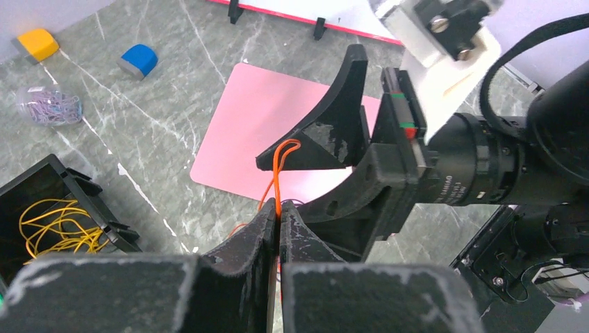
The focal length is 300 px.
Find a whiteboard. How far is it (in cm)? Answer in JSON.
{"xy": [349, 15], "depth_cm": 48.6}
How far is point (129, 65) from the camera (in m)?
0.47
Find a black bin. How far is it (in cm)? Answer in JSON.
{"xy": [48, 182], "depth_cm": 37.6}
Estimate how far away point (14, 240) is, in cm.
36.8
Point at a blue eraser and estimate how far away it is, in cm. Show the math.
Location: (137, 62)
Edges: (127, 72), (150, 49)
Size in the image = √((150 − 127)² + (72 − 49)²) = 33 px
Physical size ≈ 5.5 cm
Depth = focal length × physical size ÷ size in the image = 300 × 5.5 ÷ 33 = 50.0 cm
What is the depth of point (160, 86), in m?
0.49
